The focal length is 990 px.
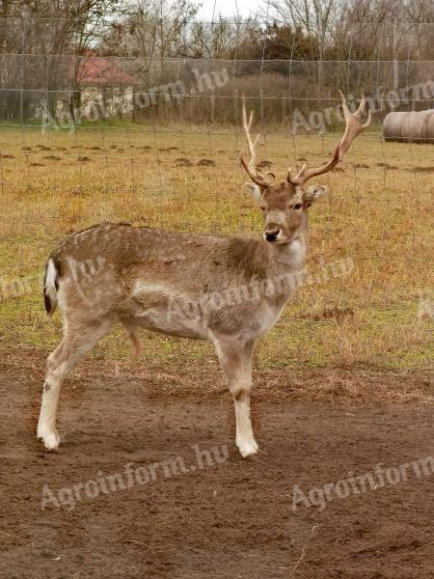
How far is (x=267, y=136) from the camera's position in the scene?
16.9 meters

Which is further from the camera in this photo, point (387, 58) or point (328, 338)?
point (387, 58)

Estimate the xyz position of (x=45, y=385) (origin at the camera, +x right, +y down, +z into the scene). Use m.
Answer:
(-1.16, 0.65, 6.73)

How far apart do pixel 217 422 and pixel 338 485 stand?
1.46 metres

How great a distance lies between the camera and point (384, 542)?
5336 mm

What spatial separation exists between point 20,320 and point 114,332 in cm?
101

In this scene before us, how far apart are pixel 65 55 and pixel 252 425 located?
9.49 meters

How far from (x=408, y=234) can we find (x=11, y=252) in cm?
537

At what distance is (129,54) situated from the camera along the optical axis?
20.2 metres

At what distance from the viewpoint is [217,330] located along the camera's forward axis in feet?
22.0

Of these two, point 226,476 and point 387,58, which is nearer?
point 226,476

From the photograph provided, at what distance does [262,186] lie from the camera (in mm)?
6816

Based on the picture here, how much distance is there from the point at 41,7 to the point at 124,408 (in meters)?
18.8

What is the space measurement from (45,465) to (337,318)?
4.46 metres

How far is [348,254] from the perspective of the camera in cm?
1270

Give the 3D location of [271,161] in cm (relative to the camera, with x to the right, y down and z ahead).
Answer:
(106, -248, 1928)

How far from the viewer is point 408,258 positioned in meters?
12.4

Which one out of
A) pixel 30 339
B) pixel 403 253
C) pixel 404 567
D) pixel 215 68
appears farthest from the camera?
pixel 215 68

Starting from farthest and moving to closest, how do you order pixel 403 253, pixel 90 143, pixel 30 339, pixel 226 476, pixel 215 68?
pixel 90 143
pixel 215 68
pixel 403 253
pixel 30 339
pixel 226 476

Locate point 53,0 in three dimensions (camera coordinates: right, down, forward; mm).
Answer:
(-3564, -6297, 21641)

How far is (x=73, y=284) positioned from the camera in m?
6.80

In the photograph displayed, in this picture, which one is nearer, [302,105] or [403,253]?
[403,253]

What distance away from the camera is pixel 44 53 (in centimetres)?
1658
